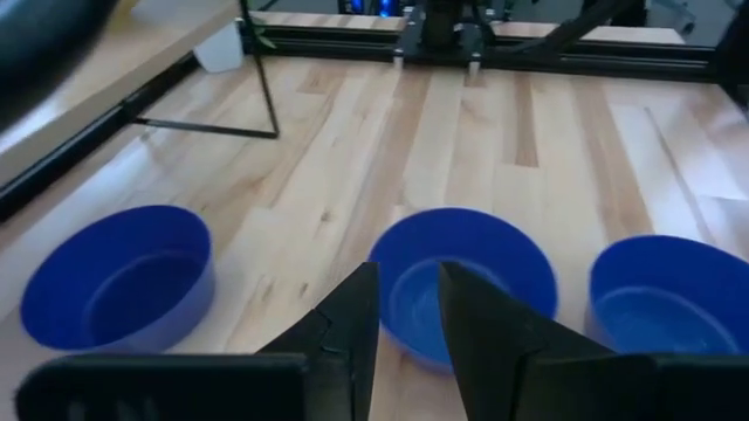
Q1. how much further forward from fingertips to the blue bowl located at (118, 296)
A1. 155 mm along the approach axis.

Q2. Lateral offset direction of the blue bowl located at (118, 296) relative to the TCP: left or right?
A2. It's left for the blue bowl located at (118, 296).

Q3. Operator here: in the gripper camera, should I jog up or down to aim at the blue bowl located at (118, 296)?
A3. In the picture, down.

